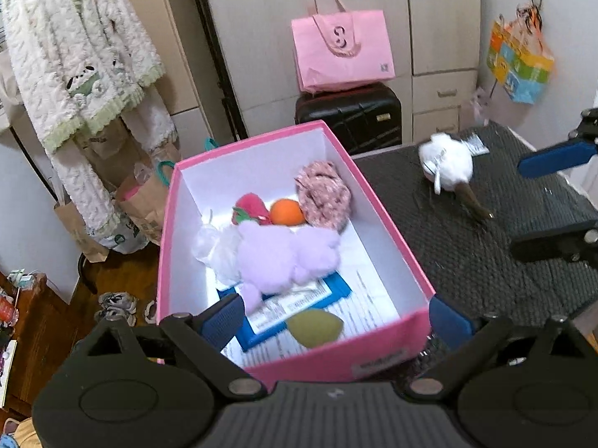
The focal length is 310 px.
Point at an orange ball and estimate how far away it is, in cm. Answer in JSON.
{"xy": [287, 212], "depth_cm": 37.8}
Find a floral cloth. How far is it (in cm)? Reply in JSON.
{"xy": [323, 192], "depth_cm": 35.8}
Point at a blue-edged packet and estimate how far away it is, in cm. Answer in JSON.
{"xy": [288, 305], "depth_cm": 30.8}
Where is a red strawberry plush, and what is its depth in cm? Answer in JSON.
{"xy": [248, 209], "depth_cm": 37.0}
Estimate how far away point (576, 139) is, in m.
0.147
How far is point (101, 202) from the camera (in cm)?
74.3
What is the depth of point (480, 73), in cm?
117.0
